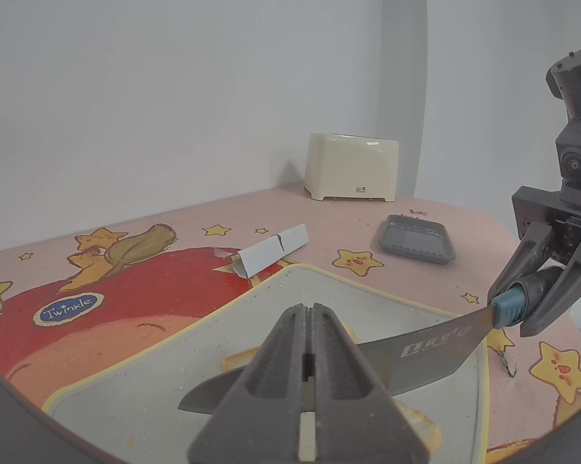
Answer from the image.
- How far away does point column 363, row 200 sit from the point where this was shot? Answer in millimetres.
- roughly 567 mm
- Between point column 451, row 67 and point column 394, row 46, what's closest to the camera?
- point column 451, row 67
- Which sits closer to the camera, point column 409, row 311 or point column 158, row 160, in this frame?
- point column 409, row 311
